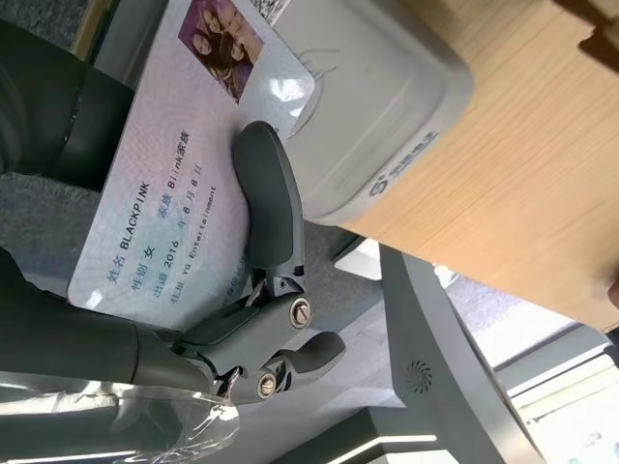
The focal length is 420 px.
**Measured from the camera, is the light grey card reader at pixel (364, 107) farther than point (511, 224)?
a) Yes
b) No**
b

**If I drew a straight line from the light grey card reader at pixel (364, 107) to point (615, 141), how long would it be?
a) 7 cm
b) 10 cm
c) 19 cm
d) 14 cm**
c

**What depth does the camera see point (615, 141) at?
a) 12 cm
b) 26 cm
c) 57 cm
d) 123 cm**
b

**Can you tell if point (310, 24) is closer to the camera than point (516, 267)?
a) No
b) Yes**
b

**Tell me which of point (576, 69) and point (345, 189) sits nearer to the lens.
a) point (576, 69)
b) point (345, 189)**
b

